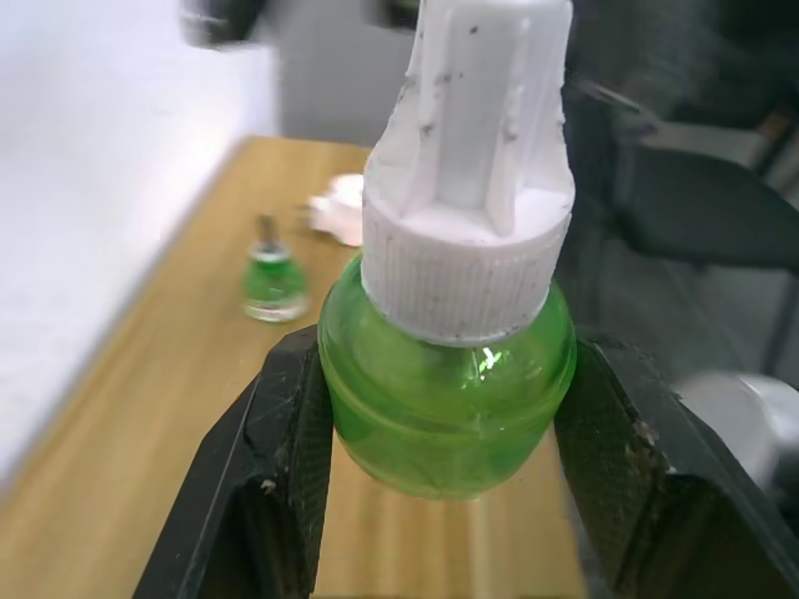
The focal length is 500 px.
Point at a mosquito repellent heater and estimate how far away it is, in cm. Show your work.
Pixel: (336, 210)
Edges: (334, 237), (336, 176)
Apparent size = √((336 - 334)² + (237 - 176)²) = 61 px
Real size ≈ 5.6 cm
Depth = focal length × real size / apparent size = 500 × 5.6 / 61 = 45.9 cm
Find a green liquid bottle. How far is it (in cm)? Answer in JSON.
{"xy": [447, 388], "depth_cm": 6.7}
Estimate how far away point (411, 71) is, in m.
0.059
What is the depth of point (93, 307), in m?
0.322
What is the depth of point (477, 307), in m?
0.061
